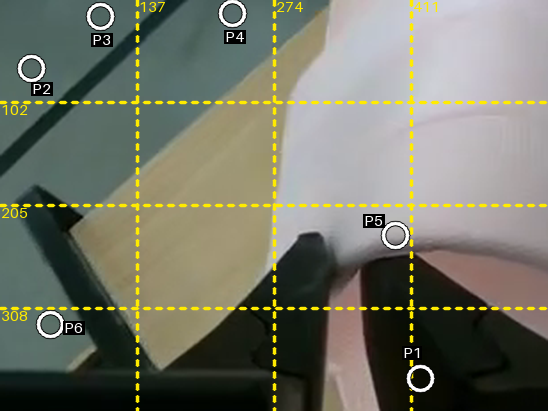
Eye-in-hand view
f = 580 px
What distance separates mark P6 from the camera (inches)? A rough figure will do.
56
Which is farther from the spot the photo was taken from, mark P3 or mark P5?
mark P3
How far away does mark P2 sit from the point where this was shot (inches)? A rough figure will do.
74
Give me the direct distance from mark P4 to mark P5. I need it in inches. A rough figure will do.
69
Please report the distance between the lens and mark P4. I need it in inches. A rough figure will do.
68
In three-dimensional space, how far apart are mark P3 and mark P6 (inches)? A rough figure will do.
41
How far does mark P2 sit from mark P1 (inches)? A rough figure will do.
81
